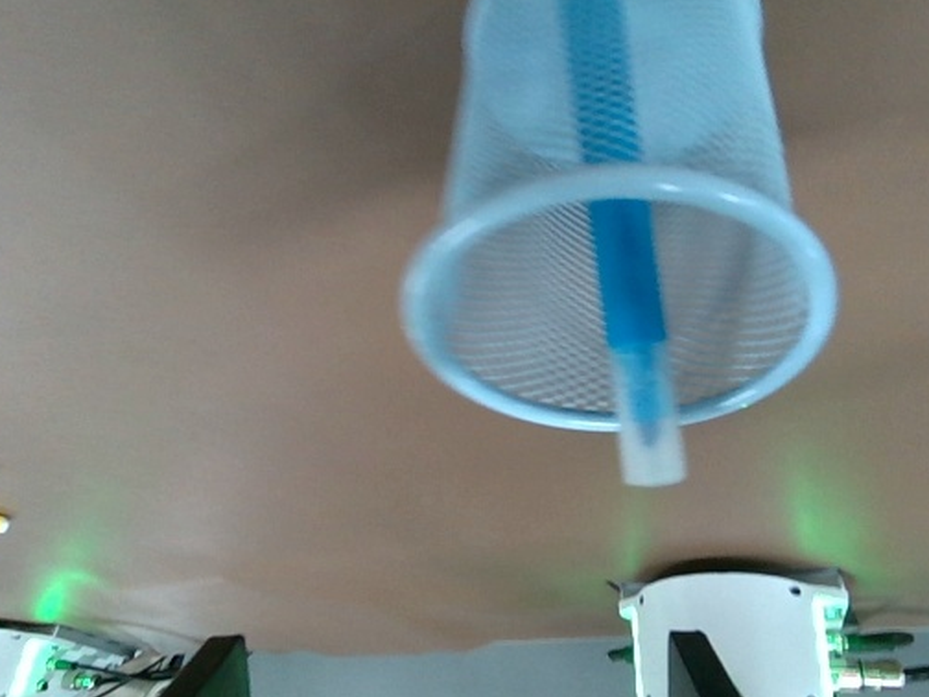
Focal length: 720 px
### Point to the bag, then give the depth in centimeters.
I can't see the bag here.

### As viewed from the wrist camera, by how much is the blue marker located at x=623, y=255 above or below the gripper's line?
The blue marker located at x=623, y=255 is 9.0 centimeters up.

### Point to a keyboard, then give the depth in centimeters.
I can't find the keyboard in this picture.

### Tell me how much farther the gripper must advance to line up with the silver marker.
I'd need a view that shows the silver marker, and this one doesn't.

